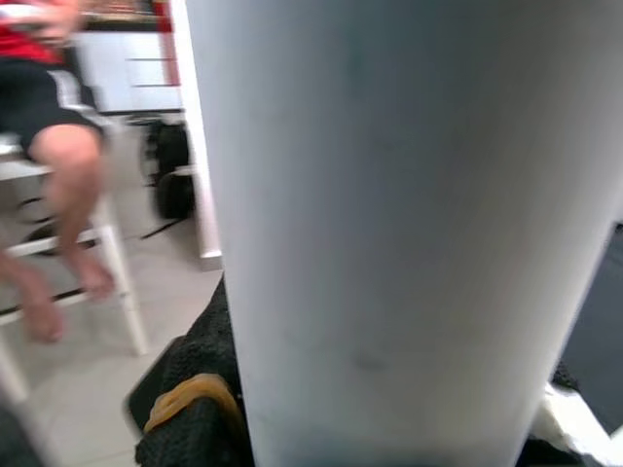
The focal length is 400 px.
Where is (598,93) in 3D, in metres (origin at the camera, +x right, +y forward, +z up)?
(0.033, 0.045, 0.015)

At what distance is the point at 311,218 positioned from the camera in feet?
0.17

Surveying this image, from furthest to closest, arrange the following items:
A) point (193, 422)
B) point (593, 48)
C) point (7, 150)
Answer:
point (7, 150) → point (193, 422) → point (593, 48)

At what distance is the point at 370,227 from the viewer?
49mm

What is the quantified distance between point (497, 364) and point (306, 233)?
0.114 ft

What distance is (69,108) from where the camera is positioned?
92.3cm

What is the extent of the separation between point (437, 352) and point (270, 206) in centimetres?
3.1

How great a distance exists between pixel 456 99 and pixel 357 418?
0.158 feet

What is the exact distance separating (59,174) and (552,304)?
1.02m

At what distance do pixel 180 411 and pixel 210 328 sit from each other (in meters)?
0.01

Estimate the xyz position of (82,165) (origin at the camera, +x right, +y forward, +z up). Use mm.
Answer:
(-522, 887, 137)

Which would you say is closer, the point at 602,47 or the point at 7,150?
the point at 602,47

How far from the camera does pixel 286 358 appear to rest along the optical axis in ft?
0.20

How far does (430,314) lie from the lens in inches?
2.07

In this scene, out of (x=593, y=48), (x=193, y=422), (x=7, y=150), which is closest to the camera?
(x=593, y=48)

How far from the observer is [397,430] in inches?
2.42

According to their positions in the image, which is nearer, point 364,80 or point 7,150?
point 364,80

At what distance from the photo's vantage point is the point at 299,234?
0.05m

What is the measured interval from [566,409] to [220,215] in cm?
6.8

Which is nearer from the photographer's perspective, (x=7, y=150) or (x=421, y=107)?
(x=421, y=107)

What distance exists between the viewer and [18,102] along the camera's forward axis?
879mm

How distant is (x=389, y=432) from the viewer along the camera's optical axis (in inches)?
2.42

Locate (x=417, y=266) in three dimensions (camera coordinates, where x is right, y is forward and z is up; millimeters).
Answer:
(13, 50, -5)
